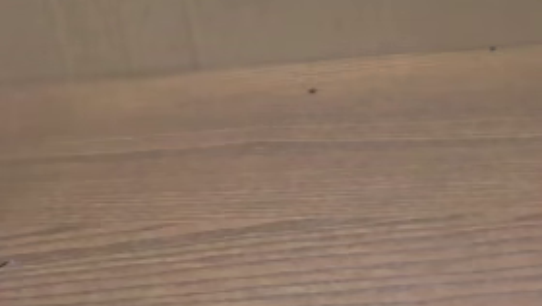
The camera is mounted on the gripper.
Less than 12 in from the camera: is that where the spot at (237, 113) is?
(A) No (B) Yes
A
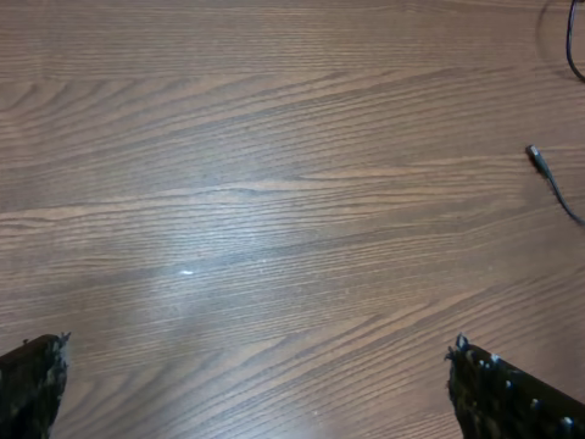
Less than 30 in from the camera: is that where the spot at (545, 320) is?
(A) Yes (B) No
A
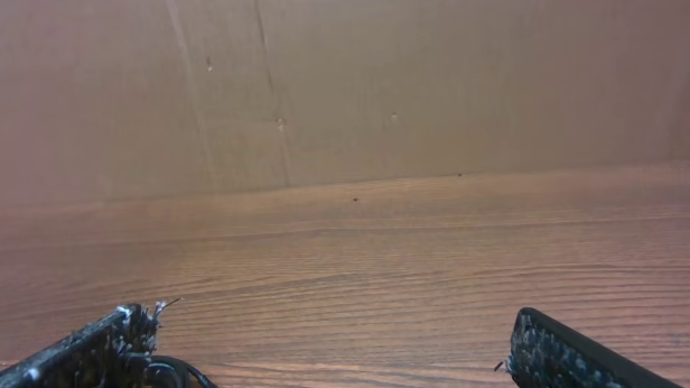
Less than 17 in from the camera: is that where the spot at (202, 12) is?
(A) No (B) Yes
A
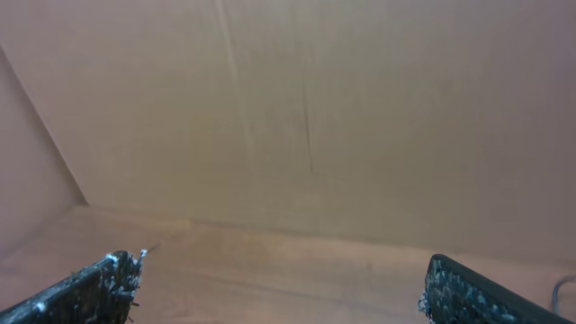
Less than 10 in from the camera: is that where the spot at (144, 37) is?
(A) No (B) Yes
A
